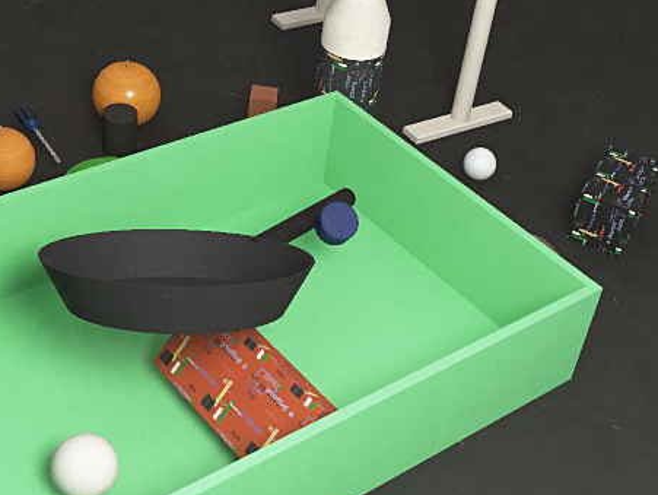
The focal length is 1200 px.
depth of the ball seen at <83, 466> (cm):
98
depth reading for the block seen at <261, 100> (cm):
150
more remote of the pan seen at <184, 267> and the point at <347, 154>:
point at <347, 154>
the point at <111, 415> depth estimate (cm):
109
less depth (the point at <102, 403> vs the box seen at <613, 200>):
point at <102, 403>
nearer the camera, the point at <123, 428> or the point at <310, 187>:
point at <123, 428>
the point at <250, 88> depth value (cm):
158
